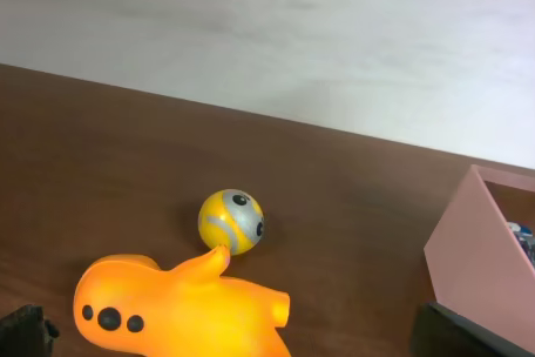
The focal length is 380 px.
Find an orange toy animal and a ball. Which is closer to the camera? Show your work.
Orange toy animal: at (189, 317), depth ≈ 21.5 cm
Ball: at (230, 216), depth ≈ 30.7 cm
Depths: 21.5 < 30.7
Closer: orange toy animal
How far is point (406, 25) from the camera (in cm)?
51.1
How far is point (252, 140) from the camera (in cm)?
53.4
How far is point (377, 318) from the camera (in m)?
0.305
